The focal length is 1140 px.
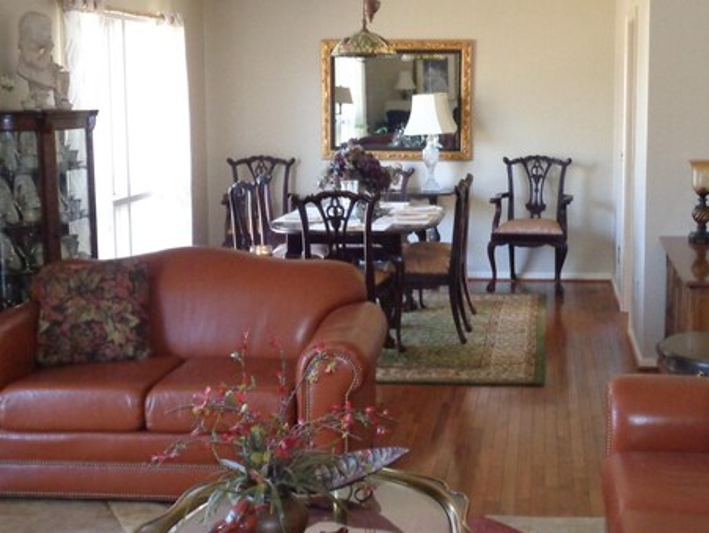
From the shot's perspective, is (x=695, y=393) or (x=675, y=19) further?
(x=675, y=19)

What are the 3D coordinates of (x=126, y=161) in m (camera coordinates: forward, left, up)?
(7.58, 1.50, 0.69)

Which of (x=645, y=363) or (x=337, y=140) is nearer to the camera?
(x=645, y=363)

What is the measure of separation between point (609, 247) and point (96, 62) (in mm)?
4232

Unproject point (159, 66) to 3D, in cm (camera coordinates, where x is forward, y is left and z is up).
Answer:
(806, 136, 140)

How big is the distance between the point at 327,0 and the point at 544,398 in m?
4.53

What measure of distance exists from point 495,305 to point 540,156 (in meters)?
1.52

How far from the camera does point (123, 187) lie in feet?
24.7

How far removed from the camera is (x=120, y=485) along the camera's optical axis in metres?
4.16

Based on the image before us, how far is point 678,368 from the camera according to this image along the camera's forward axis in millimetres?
3960

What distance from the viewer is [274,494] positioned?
8.71 ft

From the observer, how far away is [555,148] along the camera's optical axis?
8867 millimetres

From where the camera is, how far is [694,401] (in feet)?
11.0

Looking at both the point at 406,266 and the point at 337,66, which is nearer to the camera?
the point at 406,266

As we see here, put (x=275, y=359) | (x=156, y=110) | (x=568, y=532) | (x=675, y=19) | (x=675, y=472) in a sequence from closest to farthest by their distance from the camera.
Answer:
(x=675, y=472) < (x=568, y=532) < (x=275, y=359) < (x=675, y=19) < (x=156, y=110)

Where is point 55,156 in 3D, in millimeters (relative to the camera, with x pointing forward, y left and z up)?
(5621, 1451, 536)

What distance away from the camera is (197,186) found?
9.08 meters

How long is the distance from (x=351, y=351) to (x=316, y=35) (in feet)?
17.9

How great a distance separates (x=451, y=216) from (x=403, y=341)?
2.47m

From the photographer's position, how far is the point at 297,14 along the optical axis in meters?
9.05

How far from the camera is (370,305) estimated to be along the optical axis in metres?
4.66

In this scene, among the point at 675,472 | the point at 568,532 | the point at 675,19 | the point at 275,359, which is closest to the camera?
the point at 675,472

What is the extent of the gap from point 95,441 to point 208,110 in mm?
5462
